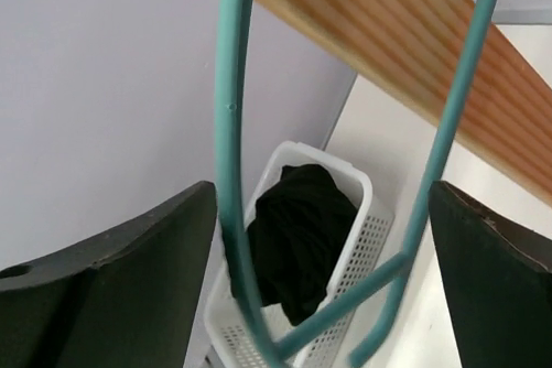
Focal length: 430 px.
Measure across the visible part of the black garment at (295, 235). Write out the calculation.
Real size: about 22.6 cm
Opposite edges: (270, 304), (321, 167)
Size in the image = sqrt((321 - 270)^2 + (304 - 167)^2) = 146 px
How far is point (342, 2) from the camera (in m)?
0.132
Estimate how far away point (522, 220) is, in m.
0.507
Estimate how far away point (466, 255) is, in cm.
11.0
